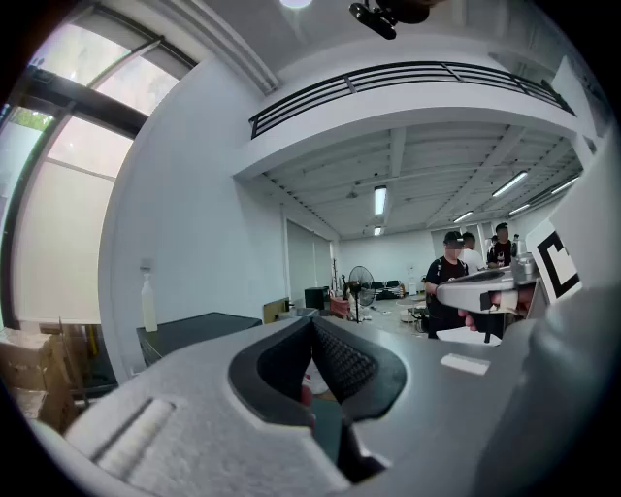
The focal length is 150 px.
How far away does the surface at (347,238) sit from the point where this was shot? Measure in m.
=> 5.417 meters
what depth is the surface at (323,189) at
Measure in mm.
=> 2644 millimeters
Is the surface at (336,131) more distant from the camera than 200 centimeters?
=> no
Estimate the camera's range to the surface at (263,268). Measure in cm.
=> 197.8 centimeters
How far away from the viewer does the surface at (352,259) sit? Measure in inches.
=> 207.0 inches
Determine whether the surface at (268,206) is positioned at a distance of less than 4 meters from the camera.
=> yes
